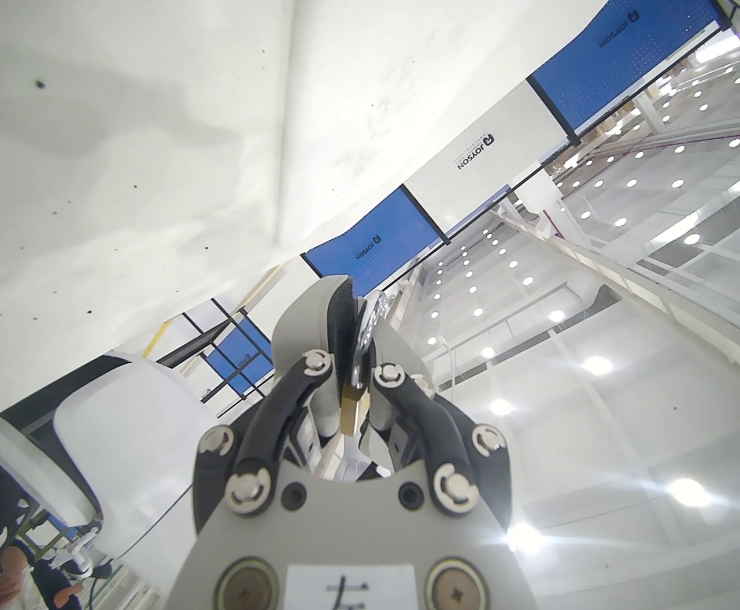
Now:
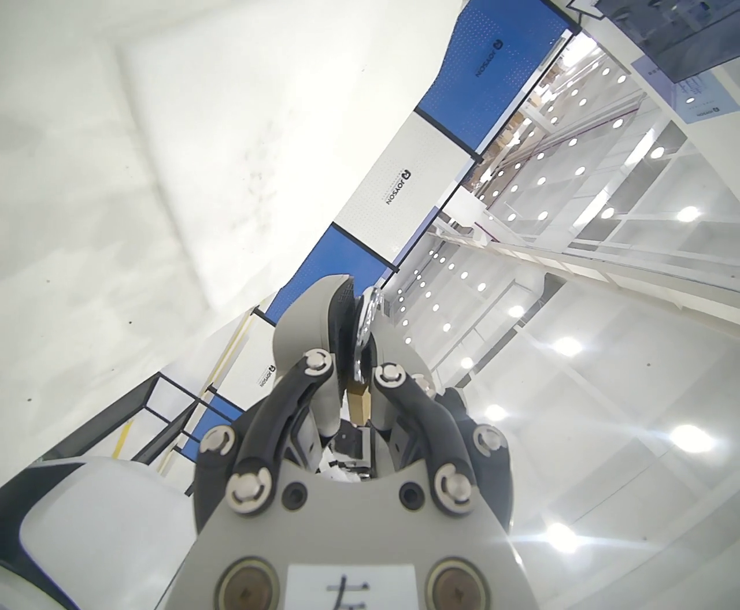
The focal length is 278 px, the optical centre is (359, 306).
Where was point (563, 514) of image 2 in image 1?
[535, 518]
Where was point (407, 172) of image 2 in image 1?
[490, 137]
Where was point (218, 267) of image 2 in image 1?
[302, 205]
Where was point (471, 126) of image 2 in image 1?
[577, 101]
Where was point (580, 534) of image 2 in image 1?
[546, 541]
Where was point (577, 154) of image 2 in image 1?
[680, 164]
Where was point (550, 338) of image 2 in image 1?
[582, 353]
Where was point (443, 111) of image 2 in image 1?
[551, 77]
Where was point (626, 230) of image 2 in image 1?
[705, 262]
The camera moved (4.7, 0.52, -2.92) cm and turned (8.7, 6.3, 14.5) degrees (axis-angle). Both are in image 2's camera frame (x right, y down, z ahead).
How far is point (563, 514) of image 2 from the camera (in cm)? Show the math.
Same point in image 1: (535, 518)
Lens distortion: too large to triangulate
Depth by eye ≈ 673.0 cm
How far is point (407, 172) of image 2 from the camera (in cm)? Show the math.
Same point in image 1: (490, 137)
Lens distortion: small
With the camera's turn undone = (490, 137) rotated by (-8.7, -6.3, -14.5) degrees = (410, 175)
Parallax in x = 410 - 407 = 3 px, too small to triangulate
Depth by eye ≈ 299.6 cm
